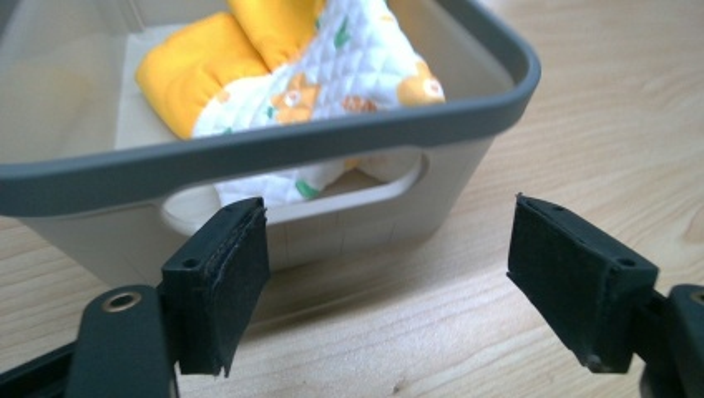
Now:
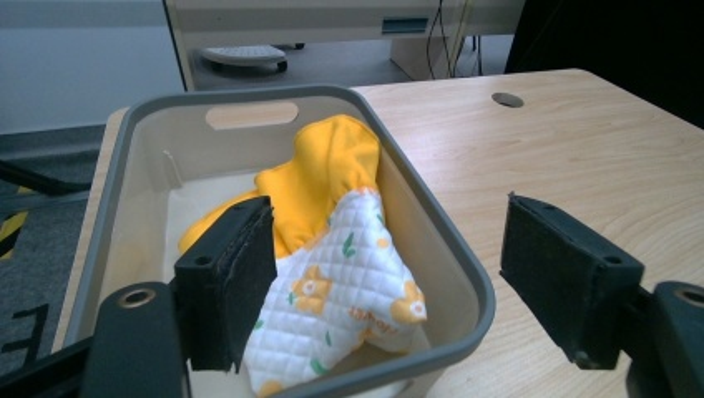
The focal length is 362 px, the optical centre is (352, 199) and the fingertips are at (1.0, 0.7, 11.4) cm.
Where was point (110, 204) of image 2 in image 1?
out of view
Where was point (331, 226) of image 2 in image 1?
[320, 27]
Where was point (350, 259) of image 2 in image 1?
[343, 48]
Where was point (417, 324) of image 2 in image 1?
[432, 103]
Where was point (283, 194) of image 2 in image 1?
[259, 7]
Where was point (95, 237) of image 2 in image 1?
out of view
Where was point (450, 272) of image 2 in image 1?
[472, 68]
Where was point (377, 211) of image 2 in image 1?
out of view
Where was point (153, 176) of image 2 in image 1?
[107, 17]
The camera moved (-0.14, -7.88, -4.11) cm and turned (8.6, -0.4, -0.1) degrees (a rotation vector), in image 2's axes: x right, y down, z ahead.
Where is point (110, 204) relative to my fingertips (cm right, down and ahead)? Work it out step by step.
Match in image 1: out of view, so can't triangulate
Estimated depth ≈ 21.1 cm
Right of the camera ≈ -14.3 cm
Down from the camera ≈ 0.3 cm
Offset = (right, down, depth) - fingertips = (-14.3, 0.3, 21.1) - (1.0, 0.7, 11.4) = (-15.3, -0.4, 9.7) cm
Between the fingers? no
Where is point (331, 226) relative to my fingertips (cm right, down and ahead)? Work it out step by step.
Match in image 1: (320, 27)
Lens distortion: small
Without the rotation = (320, 27) rotated by (-8.6, 0.4, 0.1) degrees = (325, 90)
Disparity in y = 90 - 226 = -136 px
Pixels from centre = 90 - 199 = -109 px
Depth = (focal length · move down - pixels from centre · move ahead) / disparity = (362 · (-7.88) - (-109) · (-4.11)) / (-136) = (-2852.56 - 447.99) / (-136) = -3300.55 / (-136) = 24.3 cm
Right of the camera = (x - centre x) · depth / focal length = (331 - 352) · 24.3 / 362 = -1.4 cm
Down from the camera = (y - centre y) · depth / focal length = (226 - 199) · 24.3 / 362 = 1.8 cm
Offset = (right, down, depth) - fingertips = (-1.4, 1.8, 24.3) - (1.0, 0.7, 11.4) = (-2.4, 1.1, 12.9) cm
Between the fingers? no
